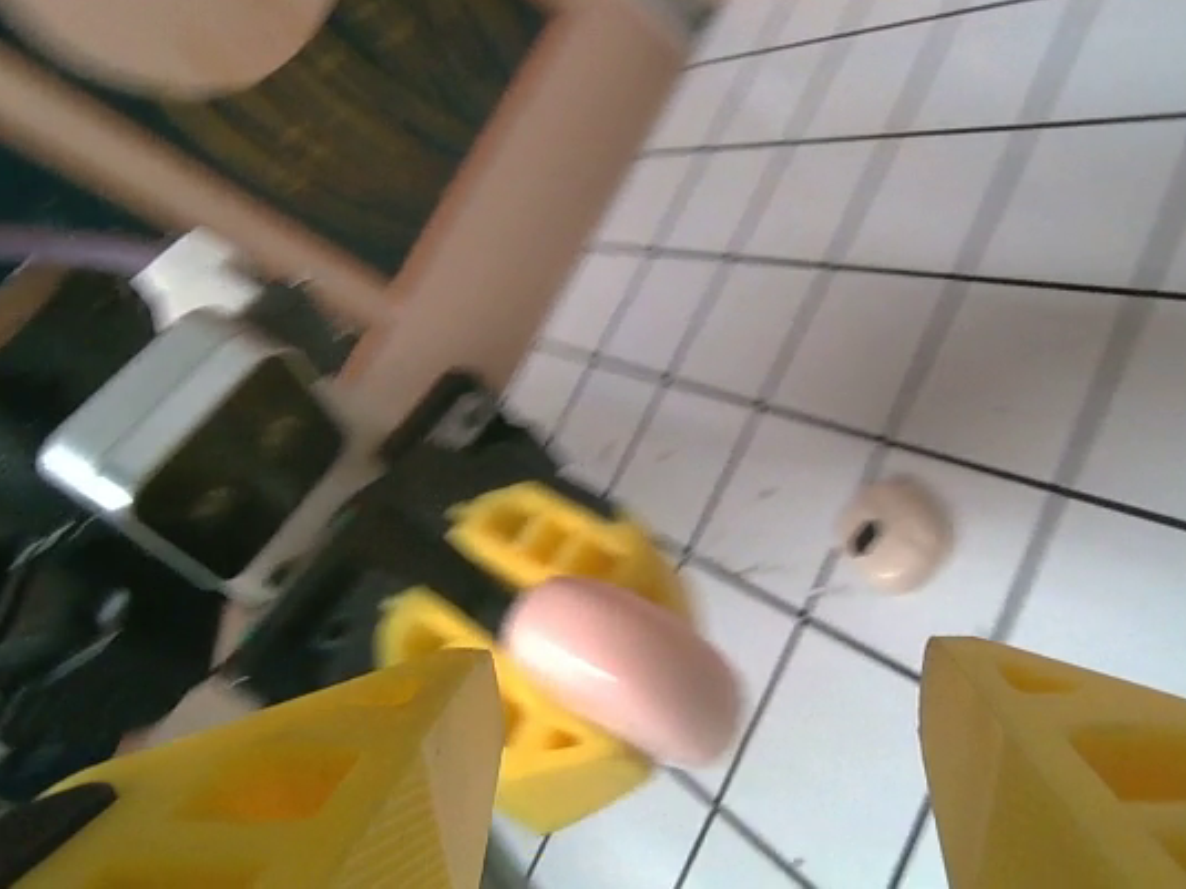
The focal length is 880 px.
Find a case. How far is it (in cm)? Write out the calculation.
Position in the image: (626, 670)
Edge pixels: (516, 598), (735, 729)
Span in pixels = sqrt((735 - 516)**2 + (729 - 598)**2) = 255 px
Real span ~ 4.7 cm
Distance from the camera = focal length * real span / span in pixels = 880 * 4.7 / 255 = 16.2 cm
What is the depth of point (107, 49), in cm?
63.6
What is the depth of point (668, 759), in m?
0.16
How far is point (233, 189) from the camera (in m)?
0.70
